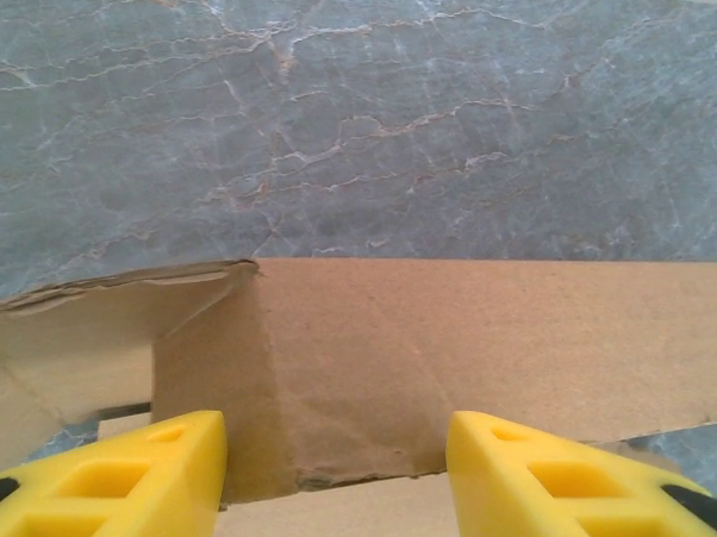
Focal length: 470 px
What left-right and up-down translation of the end effector aligns it with the cardboard at x=337, y=364, leaving depth alone?
=> Just 0.0cm to the right and 1.0cm up.
What's the forward offset of the cardboard at x=337, y=364 from the fingertips along the tool axis?
=> Something like 0.9cm.
